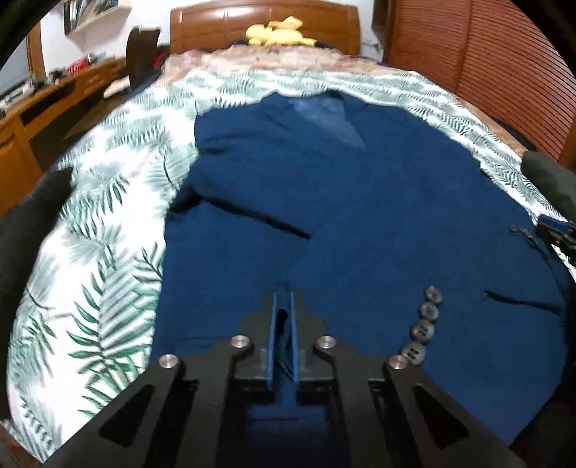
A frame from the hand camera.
Does the camera see the spot at pixel [188, 143] at a greater distance than the spot at pixel [362, 281]? Reply YES or NO. YES
Depth reading at the spot at pixel [408, 127] in m? The spot at pixel [408, 127] sits 0.339 metres from the camera.
Depth estimate for the spot at pixel [379, 343], please. [m] The distance between the lens and the spot at pixel [379, 343] is 0.102 metres.
Is the camera more than 0.23 metres away from the spot at pixel [194, 92]? Reply YES or NO. YES
Are the camera and the spot at pixel [390, 205] more than 0.3 metres apart? Reply YES or NO. NO
In this picture, how far from the camera is the spot at pixel [164, 423] in m? The distance between the camera and the spot at pixel [164, 423] comes out to 0.039 metres.
